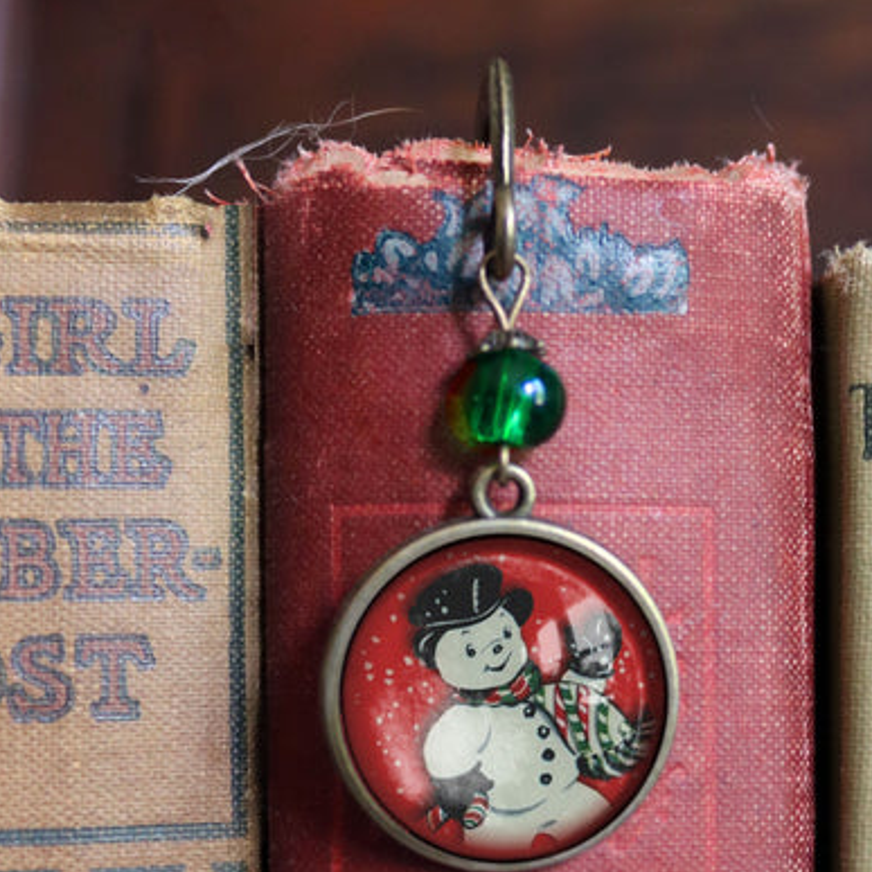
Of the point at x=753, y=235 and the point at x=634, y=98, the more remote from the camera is the point at x=634, y=98.
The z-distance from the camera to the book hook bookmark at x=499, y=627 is 134 mm.
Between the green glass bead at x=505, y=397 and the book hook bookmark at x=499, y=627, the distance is 16 mm.
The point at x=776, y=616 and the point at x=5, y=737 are 56 mm apart.
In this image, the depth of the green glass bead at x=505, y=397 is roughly 132 mm.
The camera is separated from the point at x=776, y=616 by 142 mm.
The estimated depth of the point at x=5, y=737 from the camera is 140 mm.
